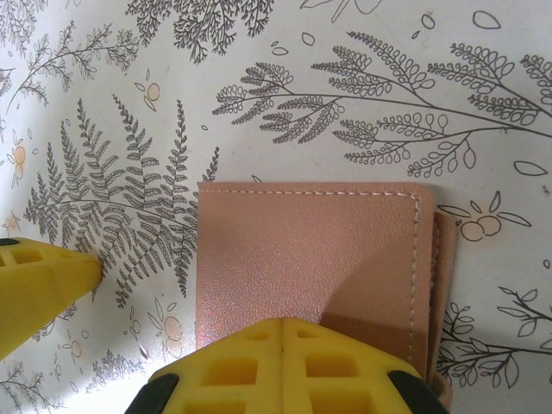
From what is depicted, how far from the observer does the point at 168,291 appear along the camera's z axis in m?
0.142

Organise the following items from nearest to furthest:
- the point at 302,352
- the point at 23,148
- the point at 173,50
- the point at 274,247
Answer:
1. the point at 302,352
2. the point at 274,247
3. the point at 173,50
4. the point at 23,148

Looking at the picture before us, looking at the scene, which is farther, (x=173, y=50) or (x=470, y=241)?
(x=173, y=50)

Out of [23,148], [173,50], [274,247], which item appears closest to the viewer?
[274,247]

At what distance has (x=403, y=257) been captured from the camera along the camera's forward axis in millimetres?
87

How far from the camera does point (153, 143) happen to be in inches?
5.61

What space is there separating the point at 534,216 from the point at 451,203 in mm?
18

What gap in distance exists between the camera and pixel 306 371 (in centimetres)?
7.1

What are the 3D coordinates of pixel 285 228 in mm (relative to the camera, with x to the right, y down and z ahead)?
(2, 7, 103)

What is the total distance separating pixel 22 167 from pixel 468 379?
24.8 centimetres

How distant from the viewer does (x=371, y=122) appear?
0.313ft

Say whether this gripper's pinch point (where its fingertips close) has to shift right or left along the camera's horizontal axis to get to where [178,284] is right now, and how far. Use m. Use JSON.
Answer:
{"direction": "left", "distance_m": 0.042}

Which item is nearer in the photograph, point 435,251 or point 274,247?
point 435,251

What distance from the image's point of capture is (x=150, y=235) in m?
0.146

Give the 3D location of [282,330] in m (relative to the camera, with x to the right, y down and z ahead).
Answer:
(0.001, 0.030, 0.082)

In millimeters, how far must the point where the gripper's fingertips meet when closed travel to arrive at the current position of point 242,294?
25

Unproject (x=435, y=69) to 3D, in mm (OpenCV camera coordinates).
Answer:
(40, -35, 86)

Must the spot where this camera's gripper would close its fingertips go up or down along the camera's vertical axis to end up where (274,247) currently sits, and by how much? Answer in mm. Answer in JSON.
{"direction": "up", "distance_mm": 23}

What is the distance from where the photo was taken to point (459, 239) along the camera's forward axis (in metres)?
0.085

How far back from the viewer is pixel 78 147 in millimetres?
173

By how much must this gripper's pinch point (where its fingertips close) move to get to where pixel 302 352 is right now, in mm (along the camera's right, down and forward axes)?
(4, -5, -22)

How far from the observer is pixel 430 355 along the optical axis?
8.8 cm

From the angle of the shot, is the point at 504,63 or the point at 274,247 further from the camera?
the point at 274,247

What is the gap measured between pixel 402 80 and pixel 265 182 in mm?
52

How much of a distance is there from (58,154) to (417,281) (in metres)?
0.190

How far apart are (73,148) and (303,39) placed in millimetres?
136

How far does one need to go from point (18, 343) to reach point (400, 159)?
0.597 feet
